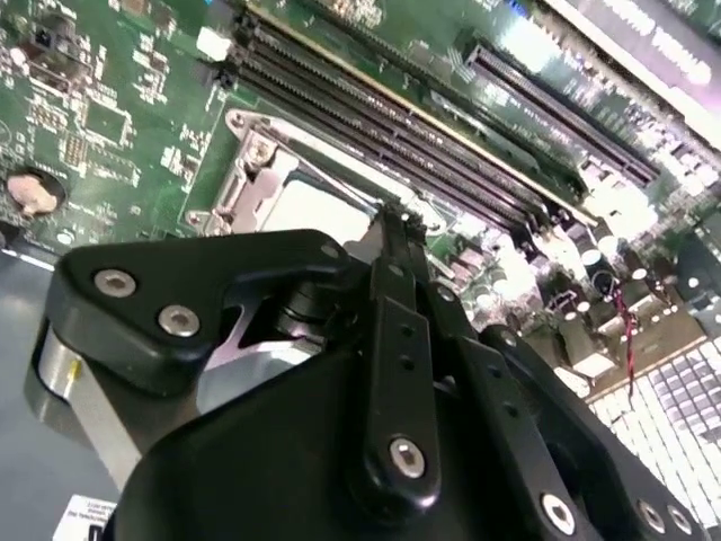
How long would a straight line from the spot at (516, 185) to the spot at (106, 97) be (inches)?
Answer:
6.4 inches
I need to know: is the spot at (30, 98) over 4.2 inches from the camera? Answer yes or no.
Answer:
yes
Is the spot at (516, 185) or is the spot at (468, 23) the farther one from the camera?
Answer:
the spot at (516, 185)
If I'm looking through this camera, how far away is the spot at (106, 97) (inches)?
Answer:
6.6 inches
